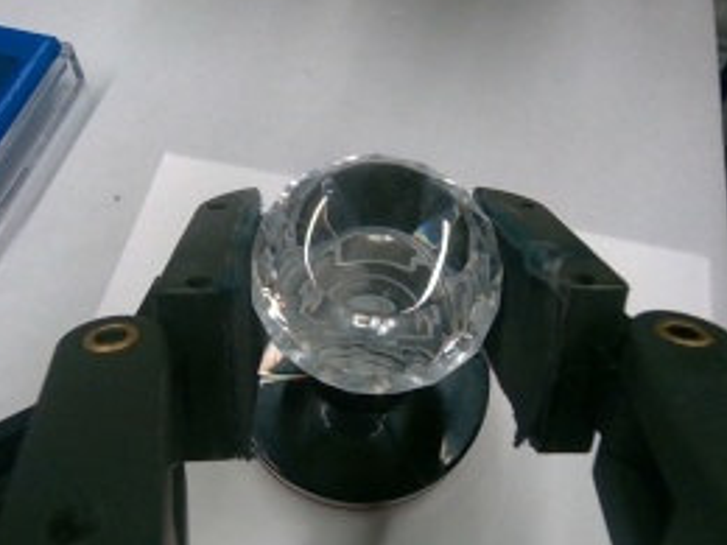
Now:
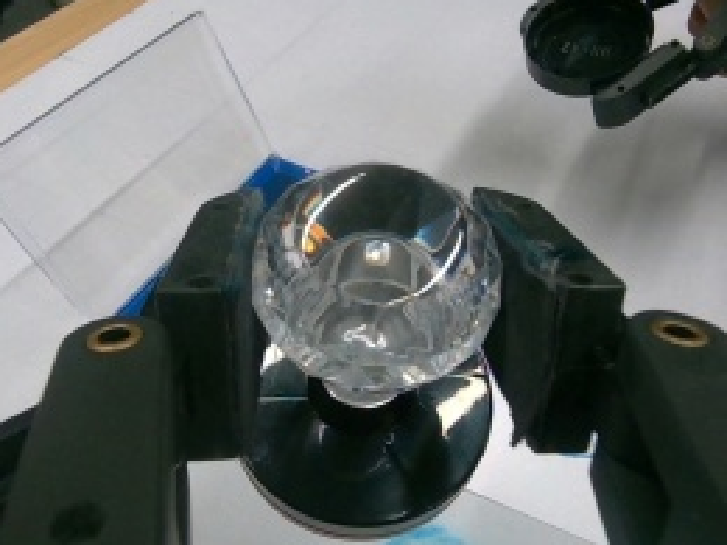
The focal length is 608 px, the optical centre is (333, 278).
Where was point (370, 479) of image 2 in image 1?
moved
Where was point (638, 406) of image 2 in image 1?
on the gripper
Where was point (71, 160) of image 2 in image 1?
out of view
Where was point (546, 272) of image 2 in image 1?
on the gripper
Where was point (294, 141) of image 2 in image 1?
out of view
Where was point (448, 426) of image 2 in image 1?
moved
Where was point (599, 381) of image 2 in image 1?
on the gripper
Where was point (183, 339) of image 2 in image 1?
on the gripper
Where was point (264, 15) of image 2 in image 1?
out of view
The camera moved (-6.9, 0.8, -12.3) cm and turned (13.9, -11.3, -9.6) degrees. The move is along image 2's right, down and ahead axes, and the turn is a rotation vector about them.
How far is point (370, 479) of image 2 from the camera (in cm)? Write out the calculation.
Match in image 1: it moved, so can't triangulate
Depth by eye ≈ 10.6 cm
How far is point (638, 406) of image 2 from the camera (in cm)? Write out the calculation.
Match in image 1: it moves with the camera, so can't triangulate
Depth by eye ≈ 7.1 cm
